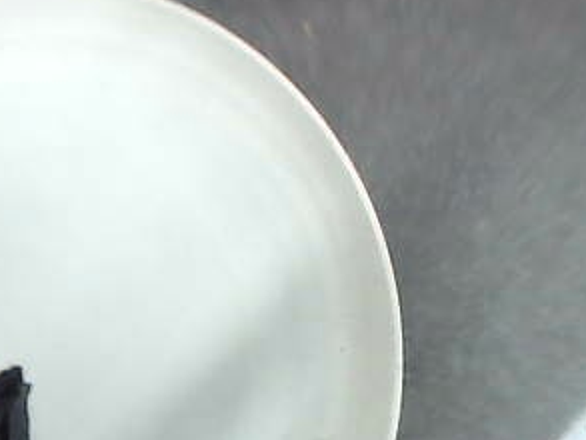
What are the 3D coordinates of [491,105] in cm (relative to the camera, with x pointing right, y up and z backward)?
(5.8, 3.4, -26.3)

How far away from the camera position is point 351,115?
0.266 m

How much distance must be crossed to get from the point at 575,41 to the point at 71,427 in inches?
7.16

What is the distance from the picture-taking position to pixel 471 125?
263 mm

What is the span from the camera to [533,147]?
262mm

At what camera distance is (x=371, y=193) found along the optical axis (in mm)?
264

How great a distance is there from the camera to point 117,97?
0.264 meters

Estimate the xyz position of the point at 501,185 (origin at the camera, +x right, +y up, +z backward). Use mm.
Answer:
(60, 10, -261)

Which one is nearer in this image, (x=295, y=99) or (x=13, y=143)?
(x=295, y=99)

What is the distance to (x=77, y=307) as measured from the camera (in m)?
0.262

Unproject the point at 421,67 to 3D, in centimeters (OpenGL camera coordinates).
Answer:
(3.8, 4.5, -26.6)

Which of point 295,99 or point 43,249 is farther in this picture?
point 43,249

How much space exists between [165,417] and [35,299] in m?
0.050

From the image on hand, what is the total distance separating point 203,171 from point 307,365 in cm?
6.2

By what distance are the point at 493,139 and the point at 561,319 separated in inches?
2.16

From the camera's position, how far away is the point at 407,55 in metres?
0.266

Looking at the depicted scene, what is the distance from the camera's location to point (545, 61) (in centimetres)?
26.3

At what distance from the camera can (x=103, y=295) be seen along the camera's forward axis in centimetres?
26.2

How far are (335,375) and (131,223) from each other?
73mm

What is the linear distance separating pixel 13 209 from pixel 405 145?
0.116 meters
